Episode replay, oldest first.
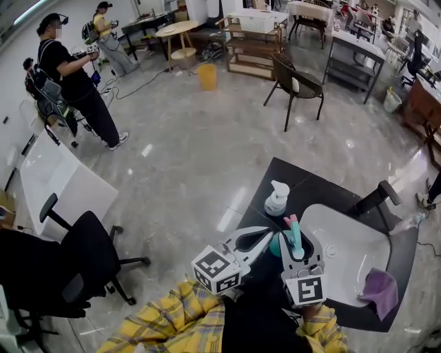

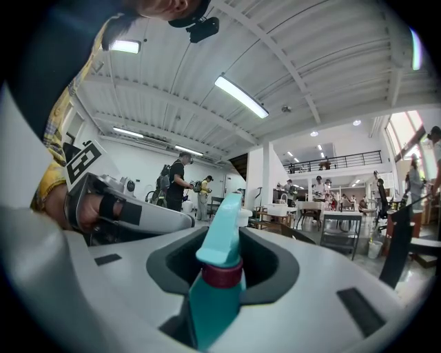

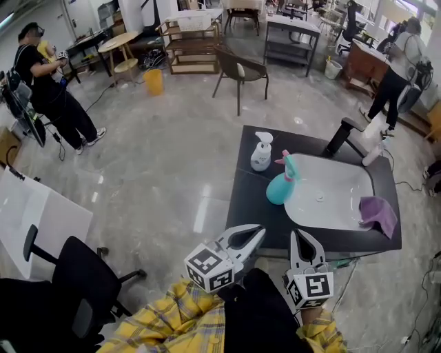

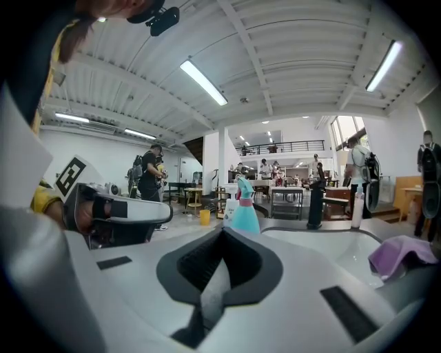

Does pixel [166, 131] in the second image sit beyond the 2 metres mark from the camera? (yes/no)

yes

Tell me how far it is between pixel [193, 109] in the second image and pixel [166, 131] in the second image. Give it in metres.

approx. 1.71 metres

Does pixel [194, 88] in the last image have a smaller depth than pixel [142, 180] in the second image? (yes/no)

yes

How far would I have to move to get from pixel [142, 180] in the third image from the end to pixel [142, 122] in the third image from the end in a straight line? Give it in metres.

approx. 2.33 metres

